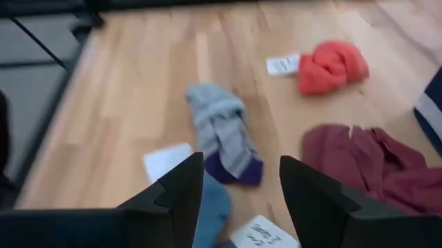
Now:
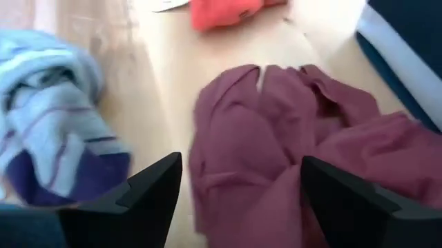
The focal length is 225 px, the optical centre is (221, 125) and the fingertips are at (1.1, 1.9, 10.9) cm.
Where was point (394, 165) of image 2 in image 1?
[431, 197]
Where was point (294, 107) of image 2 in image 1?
[368, 153]
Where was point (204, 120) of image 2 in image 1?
[313, 153]
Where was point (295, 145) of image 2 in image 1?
[370, 177]
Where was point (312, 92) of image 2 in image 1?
[379, 146]
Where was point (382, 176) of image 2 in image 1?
[425, 202]
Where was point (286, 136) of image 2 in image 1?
[364, 170]
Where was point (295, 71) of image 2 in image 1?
[370, 132]
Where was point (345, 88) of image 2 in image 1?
[402, 146]
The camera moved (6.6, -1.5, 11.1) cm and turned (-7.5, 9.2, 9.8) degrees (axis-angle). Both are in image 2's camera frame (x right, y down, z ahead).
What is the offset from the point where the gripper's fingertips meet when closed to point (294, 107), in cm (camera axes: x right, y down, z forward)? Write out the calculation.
Match in image 1: (368, 153)
Lens distortion: small
Without the rotation = (368, 153) rotated by (7.5, -9.2, -9.8) degrees = (321, 102)
Parallax in x = 321 - 294 = 27 px
Pixels from centre = 321 - 221 = 100 px
Depth = (focal length · move right - pixels from centre · move ahead) / parallax = (225 · 6.6 - 100 · 11.1) / 27 = (1485 - 1110) / 27 = 375 / 27 = 13.9 cm
Right of the camera = (x - centre x) · depth / focal length = (294 - 221) · 13.9 / 225 = 4.5 cm
Down from the camera = (y - centre y) · depth / focal length = (107 - 125) · 13.9 / 225 = -1.1 cm
Offset = (right, down, depth) - fingertips = (4.5, -1.1, 13.9) - (1.1, 1.9, 10.9) = (3.4, -3.0, 3.0) cm
Between the fingers? no
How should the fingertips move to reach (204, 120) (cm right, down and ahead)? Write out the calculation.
Match in image 1: (313, 153)
Lens distortion: small
Without the rotation = (313, 153) rotated by (7.5, -9.2, -9.8) degrees = (274, 111)
Parallax in x = 274 - 204 = 70 px
Pixels from centre = 274 - 221 = 53 px
Depth = (focal length · move right - pixels from centre · move ahead) / parallax = (225 · 6.6 - 53 · 11.1) / 70 = (1485 - 588.3) / 70 = 896.7 / 70 = 12.8 cm
Right of the camera = (x - centre x) · depth / focal length = (204 - 221) · 12.8 / 225 = -1.0 cm
Down from the camera = (y - centre y) · depth / focal length = (120 - 125) · 12.8 / 225 = -0.3 cm
Offset = (right, down, depth) - fingertips = (-1.0, -0.3, 12.8) - (1.1, 1.9, 10.9) = (-2.1, -2.2, 1.9) cm
Between the fingers? no
